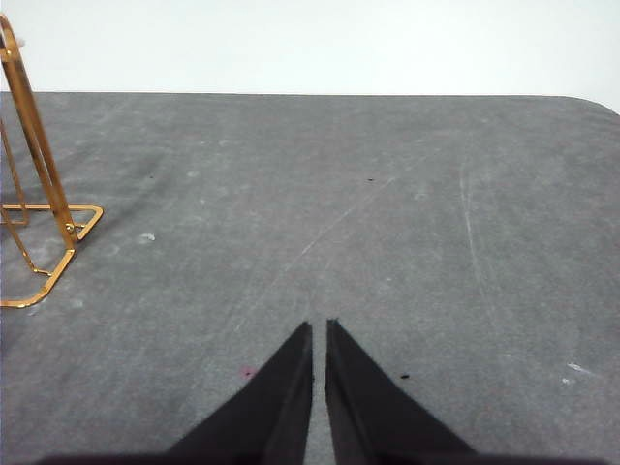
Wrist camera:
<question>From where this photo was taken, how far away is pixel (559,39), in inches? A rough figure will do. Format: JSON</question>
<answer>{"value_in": 25}</answer>
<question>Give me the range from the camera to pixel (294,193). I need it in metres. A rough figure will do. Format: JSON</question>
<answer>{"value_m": 0.42}</answer>
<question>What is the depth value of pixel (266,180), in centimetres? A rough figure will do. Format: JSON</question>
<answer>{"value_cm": 45}</answer>
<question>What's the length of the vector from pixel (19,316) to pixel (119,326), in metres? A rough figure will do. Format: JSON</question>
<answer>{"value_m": 0.07}</answer>
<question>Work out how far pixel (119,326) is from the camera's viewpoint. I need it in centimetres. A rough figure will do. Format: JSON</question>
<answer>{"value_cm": 28}</answer>
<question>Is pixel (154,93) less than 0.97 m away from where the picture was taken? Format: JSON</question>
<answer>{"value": true}</answer>
